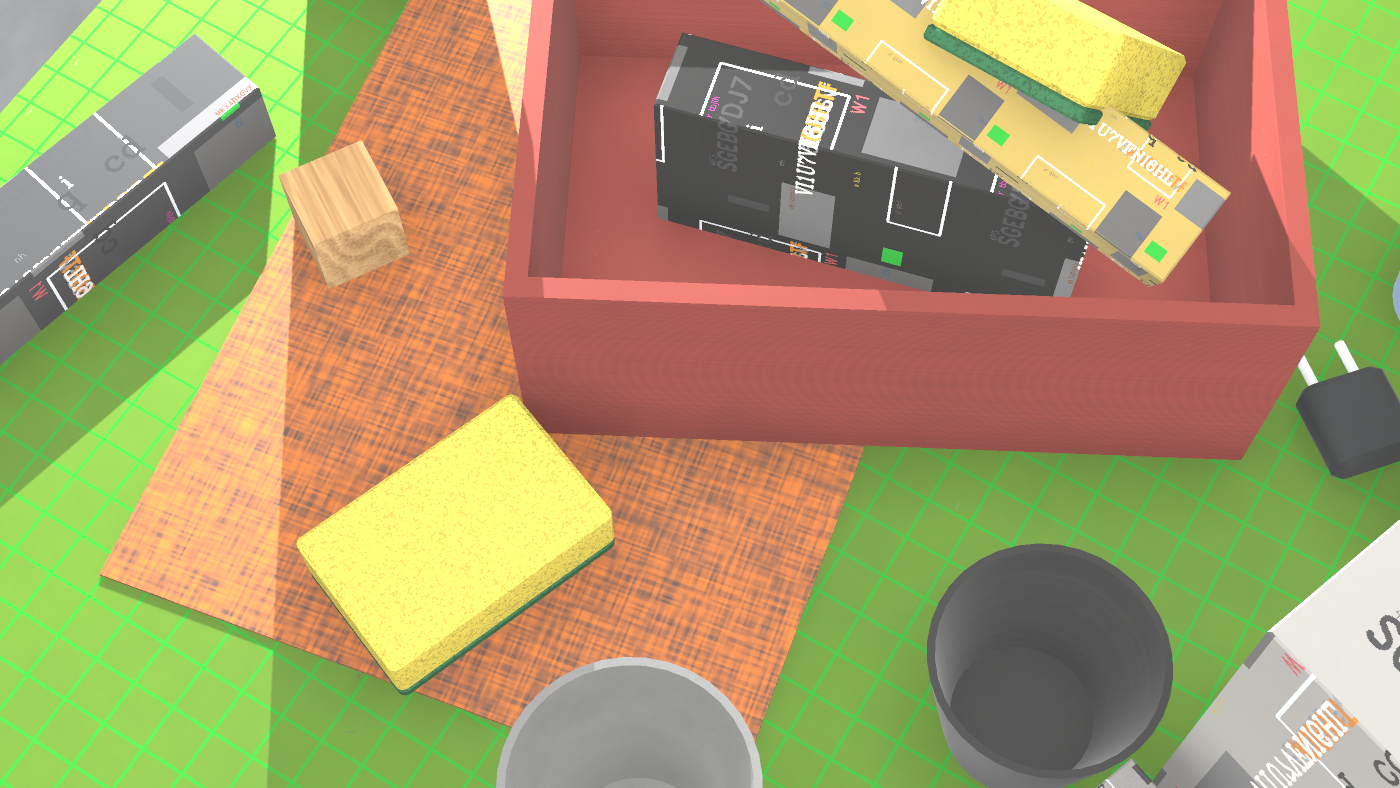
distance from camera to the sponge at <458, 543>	79 centimeters.
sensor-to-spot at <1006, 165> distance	74 centimeters.
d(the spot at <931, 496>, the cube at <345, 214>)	27 centimeters.
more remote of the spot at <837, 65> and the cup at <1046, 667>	The spot at <837, 65>.
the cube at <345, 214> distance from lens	85 centimeters.
